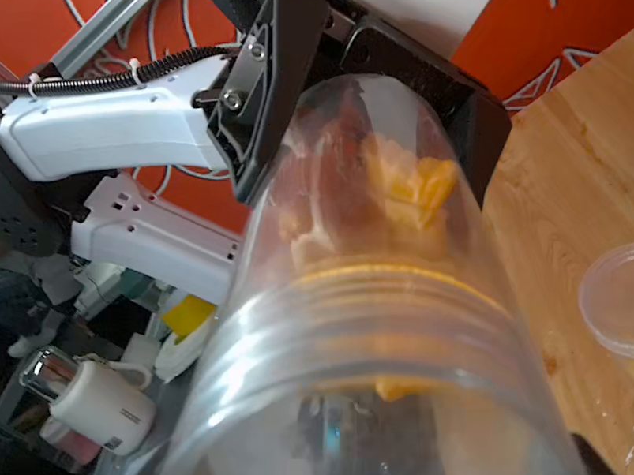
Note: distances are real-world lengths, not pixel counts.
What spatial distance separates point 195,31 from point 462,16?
1.862ft

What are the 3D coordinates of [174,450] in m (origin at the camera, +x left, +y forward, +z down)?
(0.019, 0.080, 0.026)

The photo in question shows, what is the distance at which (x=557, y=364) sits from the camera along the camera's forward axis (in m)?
0.442

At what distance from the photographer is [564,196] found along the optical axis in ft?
1.774

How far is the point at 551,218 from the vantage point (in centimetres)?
53.4

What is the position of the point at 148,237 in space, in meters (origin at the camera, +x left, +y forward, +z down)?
(0.139, 0.473, -0.003)

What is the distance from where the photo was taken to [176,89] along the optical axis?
1.213ft

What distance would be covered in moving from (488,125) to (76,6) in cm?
63.7

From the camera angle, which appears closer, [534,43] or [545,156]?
[545,156]

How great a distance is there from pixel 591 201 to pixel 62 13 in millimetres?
659

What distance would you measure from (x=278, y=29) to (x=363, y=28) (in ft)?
0.125

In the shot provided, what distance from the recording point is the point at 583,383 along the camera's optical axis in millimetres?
417

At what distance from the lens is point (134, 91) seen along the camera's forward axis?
0.379 meters

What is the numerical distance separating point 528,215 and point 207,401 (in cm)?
54.4

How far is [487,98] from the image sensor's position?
20.3 centimetres

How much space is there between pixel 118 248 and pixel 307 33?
0.355m

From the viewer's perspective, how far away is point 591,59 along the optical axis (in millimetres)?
632

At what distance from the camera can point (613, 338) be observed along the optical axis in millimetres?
290

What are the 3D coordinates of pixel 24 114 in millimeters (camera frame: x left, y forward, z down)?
(212, 409, -88)
